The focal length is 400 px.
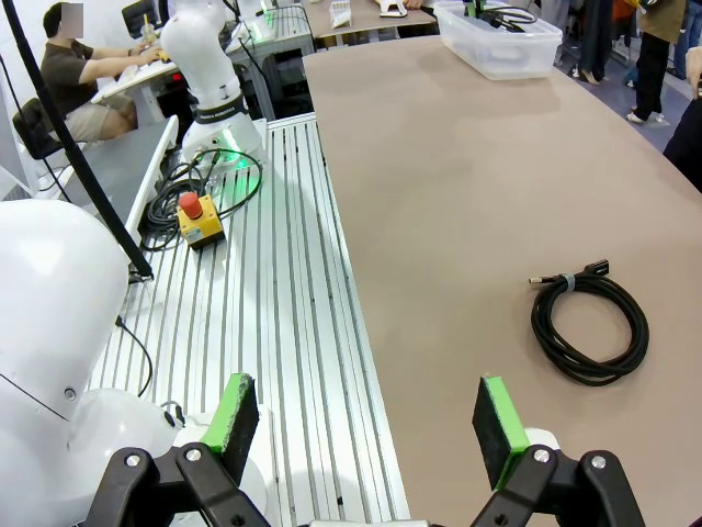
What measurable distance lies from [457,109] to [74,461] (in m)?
0.749

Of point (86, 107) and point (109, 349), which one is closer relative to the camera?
point (109, 349)

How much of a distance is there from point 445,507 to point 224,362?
401mm

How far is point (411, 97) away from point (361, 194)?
0.316 meters

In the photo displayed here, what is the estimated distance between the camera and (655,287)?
377 millimetres

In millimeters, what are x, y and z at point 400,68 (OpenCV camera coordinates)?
(114, -474, 836)

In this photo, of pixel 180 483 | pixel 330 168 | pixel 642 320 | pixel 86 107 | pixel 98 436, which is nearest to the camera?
pixel 180 483

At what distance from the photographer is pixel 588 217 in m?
0.462

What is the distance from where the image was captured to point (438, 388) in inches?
13.89

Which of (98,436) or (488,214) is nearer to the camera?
(98,436)

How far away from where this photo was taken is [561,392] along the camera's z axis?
1.071ft

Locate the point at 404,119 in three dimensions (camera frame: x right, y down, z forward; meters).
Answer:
(0.094, -0.276, 0.674)

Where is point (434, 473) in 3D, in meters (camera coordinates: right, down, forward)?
(0.070, 0.170, 0.302)

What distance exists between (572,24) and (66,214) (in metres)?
4.543

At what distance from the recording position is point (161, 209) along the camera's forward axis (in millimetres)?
834

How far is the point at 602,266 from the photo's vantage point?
390 mm

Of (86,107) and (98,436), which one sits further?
(86,107)

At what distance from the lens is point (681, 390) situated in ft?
0.961

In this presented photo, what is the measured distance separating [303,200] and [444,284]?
445 mm

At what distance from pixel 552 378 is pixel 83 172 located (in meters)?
0.639

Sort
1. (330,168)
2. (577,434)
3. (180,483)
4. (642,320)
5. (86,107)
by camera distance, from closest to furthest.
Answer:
(180,483), (577,434), (642,320), (330,168), (86,107)

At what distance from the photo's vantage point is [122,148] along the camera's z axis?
3.282 feet

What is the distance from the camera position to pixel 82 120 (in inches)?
72.18
